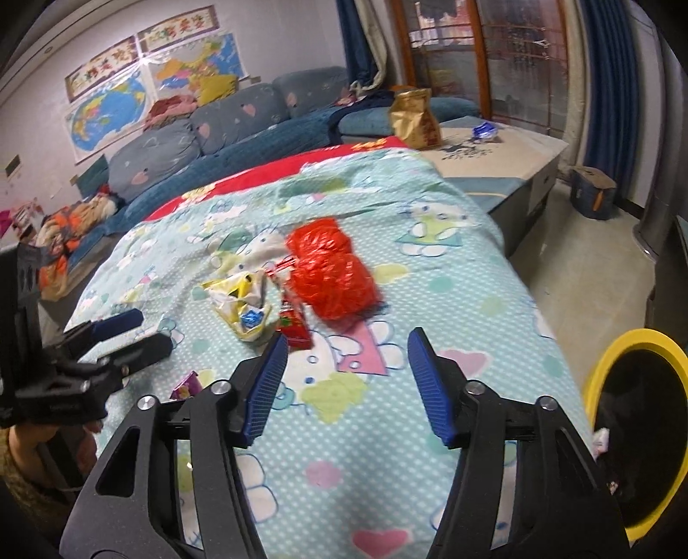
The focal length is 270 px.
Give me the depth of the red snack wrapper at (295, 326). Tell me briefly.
That's 0.207 m.

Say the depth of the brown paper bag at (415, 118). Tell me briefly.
Somewhere near 0.833 m.

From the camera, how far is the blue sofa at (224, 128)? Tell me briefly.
Approximately 2.029 m.

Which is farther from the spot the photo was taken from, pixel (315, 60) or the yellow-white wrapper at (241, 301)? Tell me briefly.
Pixel (315, 60) sits farther back.

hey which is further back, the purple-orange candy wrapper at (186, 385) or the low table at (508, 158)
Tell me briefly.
The low table is the more distant one.

